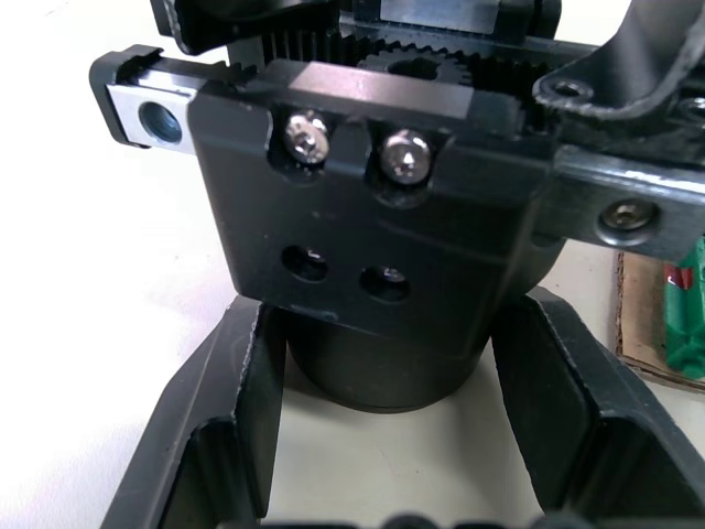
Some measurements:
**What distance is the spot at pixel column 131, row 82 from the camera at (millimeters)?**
around 64 mm

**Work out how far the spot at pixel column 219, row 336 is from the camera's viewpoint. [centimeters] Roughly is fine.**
around 7 cm

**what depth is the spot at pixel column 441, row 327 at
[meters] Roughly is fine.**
around 0.06 m

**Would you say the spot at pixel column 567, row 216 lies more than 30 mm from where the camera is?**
yes

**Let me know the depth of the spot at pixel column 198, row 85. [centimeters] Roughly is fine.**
around 6 cm

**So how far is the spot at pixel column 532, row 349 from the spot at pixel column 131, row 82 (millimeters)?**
around 75 mm

